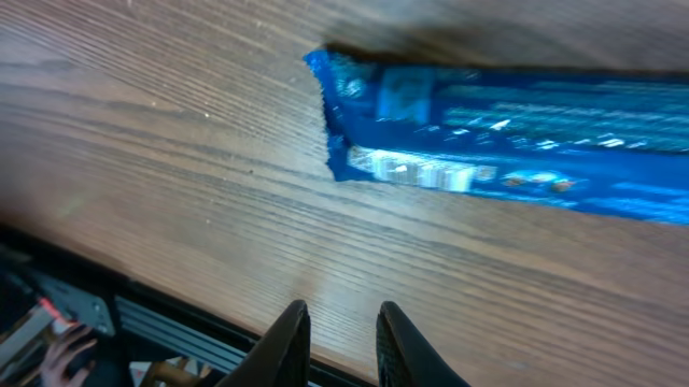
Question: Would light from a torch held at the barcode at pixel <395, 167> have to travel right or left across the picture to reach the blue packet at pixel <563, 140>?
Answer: right

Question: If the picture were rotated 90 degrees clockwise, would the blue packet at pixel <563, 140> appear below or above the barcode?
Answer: below

